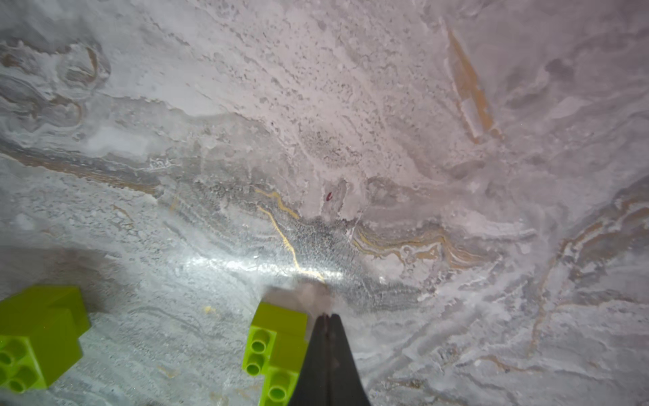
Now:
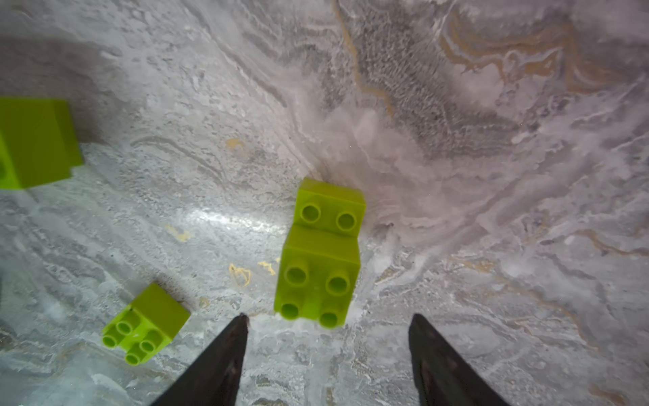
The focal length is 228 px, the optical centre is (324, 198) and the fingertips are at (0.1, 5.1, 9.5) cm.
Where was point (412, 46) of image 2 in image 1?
[333, 245]
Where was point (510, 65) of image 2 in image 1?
[406, 254]
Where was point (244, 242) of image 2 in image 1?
[221, 375]
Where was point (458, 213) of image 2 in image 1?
[387, 348]
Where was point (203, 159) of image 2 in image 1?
[185, 320]
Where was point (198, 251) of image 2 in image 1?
[184, 383]
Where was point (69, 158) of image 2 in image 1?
[78, 331]
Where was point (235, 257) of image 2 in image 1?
[214, 386]
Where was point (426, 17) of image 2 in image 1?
[340, 228]
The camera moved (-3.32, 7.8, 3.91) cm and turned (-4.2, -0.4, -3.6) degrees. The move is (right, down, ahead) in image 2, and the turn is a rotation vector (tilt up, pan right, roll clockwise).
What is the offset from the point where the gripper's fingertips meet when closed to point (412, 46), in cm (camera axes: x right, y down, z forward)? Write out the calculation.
Same point in image 1: (333, 245)
Lens distortion: small, but non-square pixels can throw off triangulation
Depth ≈ 9.9 cm
Right of the camera ≈ 3.8 cm
Down from the camera ≈ -6.2 cm
Offset = (right, down, depth) − fingertips = (3.8, -6.2, 9.9) − (0.1, 5.1, 9.5) = (3.7, -11.3, 0.4) cm
Between the fingers? no
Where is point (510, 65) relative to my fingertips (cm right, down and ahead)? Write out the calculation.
Same point in image 1: (406, 254)
Lens distortion: small, but non-square pixels can throw off triangulation
Depth ≈ 9.9 cm
Right of the camera ≈ 8.1 cm
Down from the camera ≈ -5.4 cm
Offset = (right, down, depth) − fingertips = (8.1, -5.4, 9.9) − (0.1, 5.1, 9.5) = (8.0, -10.5, 0.4) cm
Between the fingers? no
